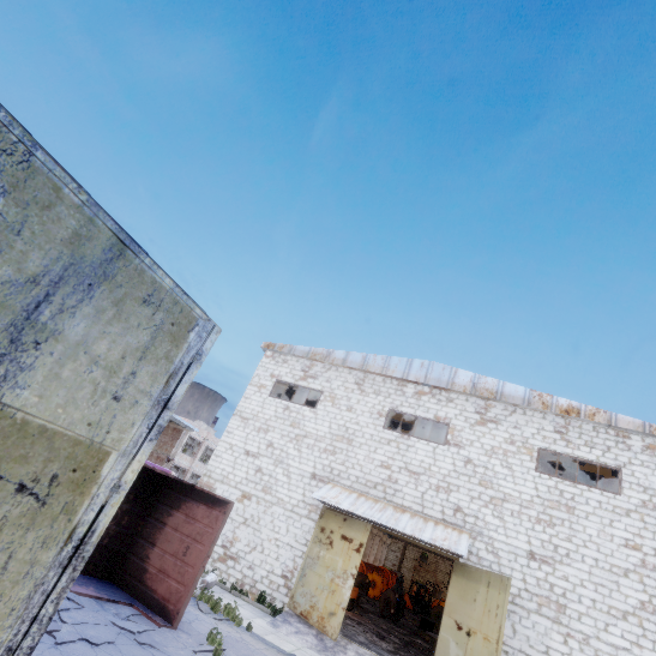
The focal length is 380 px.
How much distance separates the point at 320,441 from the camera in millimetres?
18161

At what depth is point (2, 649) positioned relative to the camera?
131 cm

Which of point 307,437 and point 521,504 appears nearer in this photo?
point 521,504

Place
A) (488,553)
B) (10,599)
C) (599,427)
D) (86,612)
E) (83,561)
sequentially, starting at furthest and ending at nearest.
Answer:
(599,427), (488,553), (86,612), (83,561), (10,599)

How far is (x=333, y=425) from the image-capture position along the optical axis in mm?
18467

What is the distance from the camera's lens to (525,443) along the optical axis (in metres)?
15.7

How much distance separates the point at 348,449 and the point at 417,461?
126 inches

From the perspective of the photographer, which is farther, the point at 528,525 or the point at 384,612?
the point at 384,612

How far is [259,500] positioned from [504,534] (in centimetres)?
1033

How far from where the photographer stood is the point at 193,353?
6.30 feet

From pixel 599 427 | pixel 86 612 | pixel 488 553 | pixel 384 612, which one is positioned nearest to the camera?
pixel 86 612

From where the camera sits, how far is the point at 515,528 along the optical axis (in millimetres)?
14132

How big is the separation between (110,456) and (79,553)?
388 mm

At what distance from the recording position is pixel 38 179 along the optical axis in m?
1.29

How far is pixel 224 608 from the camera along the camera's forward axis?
11.7 metres

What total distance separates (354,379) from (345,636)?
10.6m

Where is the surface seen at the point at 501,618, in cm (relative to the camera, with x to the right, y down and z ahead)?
(530, 888, 1127)

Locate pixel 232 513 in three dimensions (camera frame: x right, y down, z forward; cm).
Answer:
(-441, 860, 1734)

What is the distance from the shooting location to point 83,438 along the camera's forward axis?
1488mm

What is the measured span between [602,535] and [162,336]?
56.9 feet

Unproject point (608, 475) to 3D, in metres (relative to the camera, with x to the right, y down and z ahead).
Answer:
(13.57, 7.19, 18.11)

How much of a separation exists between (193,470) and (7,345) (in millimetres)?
51219

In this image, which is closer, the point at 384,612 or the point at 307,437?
the point at 307,437
